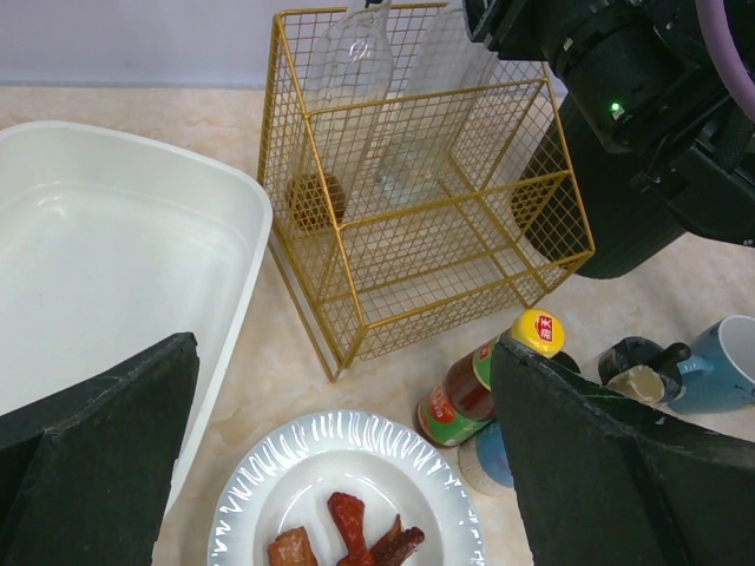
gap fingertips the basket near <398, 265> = 44cm.
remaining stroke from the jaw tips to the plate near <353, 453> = 8cm.
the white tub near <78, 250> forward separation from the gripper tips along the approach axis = 27cm.
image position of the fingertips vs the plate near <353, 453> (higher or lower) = Higher.
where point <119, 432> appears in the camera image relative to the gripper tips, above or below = Below.
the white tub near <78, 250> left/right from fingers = Left 26cm.
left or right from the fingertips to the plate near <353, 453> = Right.
